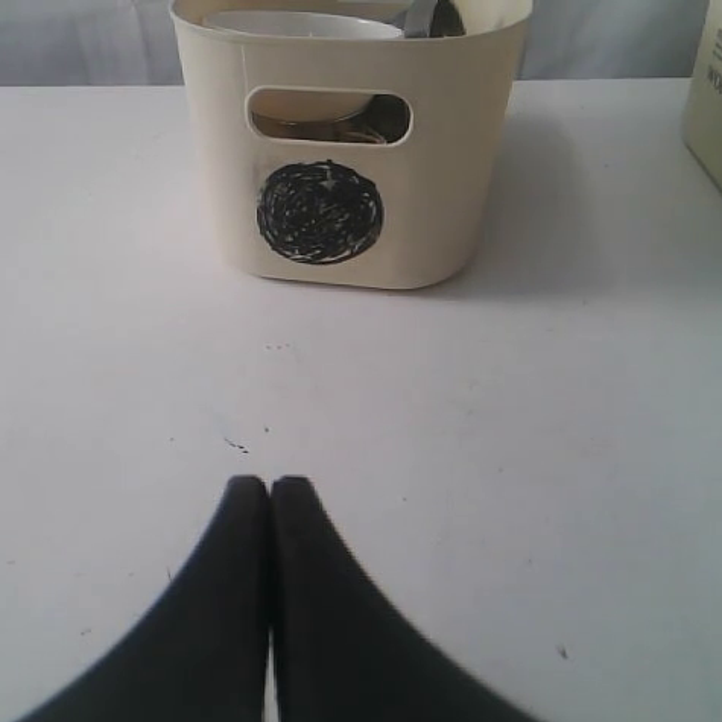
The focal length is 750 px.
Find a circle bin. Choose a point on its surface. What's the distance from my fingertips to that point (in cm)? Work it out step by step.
Where the fingertips would meet: pixel (269, 530), depth: about 12.0 cm
Circle bin: pixel (380, 216), depth: about 38.5 cm
Ahead = object depth - fingertip depth = 38.5 - 12.0 = 26.5 cm
Right of the fingertips: about 6.1 cm
Down from the fingertips: about -9.1 cm
Straight-line distance = sqrt(ahead^2 + right^2 + down^2) = sqrt(26.5^2 + 6.1^2 + (-9.1)^2) = 28.7 cm
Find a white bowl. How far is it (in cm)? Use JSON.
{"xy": [286, 105], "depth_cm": 37.3}
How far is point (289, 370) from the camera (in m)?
0.374
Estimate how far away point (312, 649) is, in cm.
7.1
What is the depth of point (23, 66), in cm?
76.2
